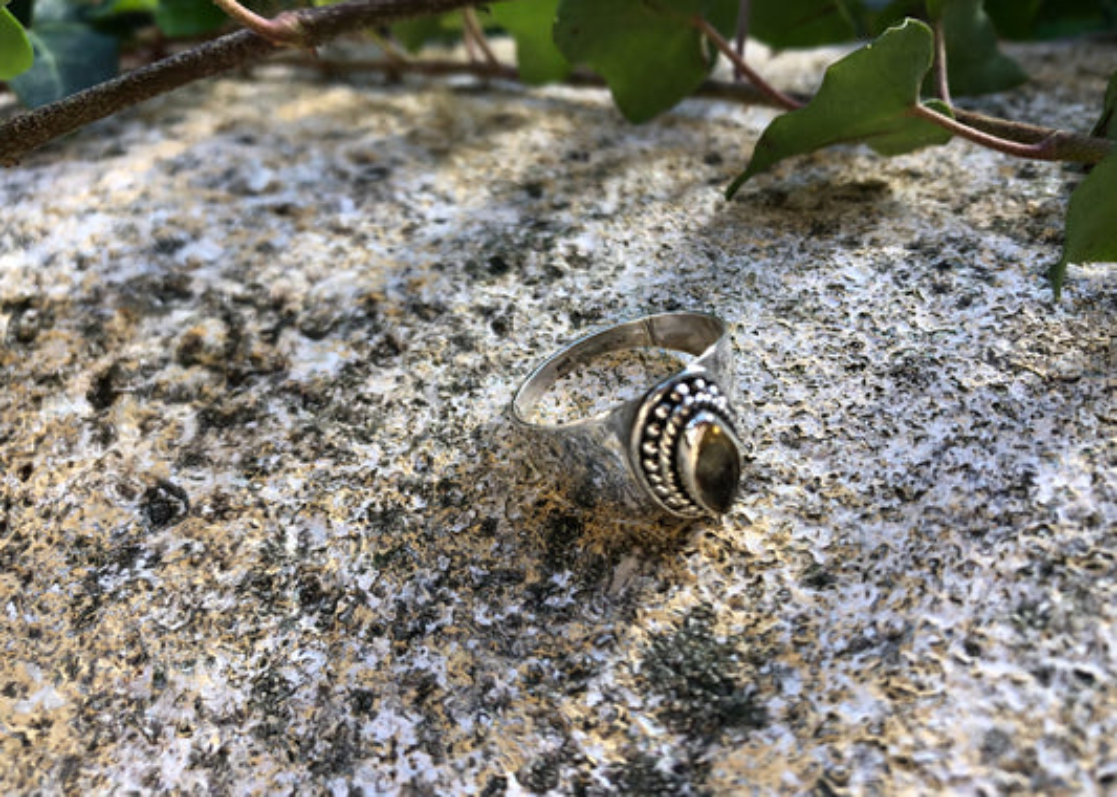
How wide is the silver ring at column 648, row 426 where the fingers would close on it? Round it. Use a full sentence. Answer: The real width of the silver ring at column 648, row 426 is roughly 2 cm.
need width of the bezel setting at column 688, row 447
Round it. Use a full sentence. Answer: The width across the bezel setting at column 688, row 447 works out to 1 cm.
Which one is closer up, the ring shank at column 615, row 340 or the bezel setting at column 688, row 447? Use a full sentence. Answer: Of the ring shank at column 615, row 340 and the bezel setting at column 688, row 447, the camera is closer to the bezel setting.
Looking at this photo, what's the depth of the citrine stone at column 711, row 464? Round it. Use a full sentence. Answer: The depth of the citrine stone at column 711, row 464 is 14 cm.
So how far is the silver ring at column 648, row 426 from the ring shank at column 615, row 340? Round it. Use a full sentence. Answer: In the real scene, the silver ring at column 648, row 426 and the ring shank at column 615, row 340 are separated by 2 cm, point to point.
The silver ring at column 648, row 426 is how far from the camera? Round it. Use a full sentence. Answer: The silver ring at column 648, row 426 sits 14 cm from the camera.
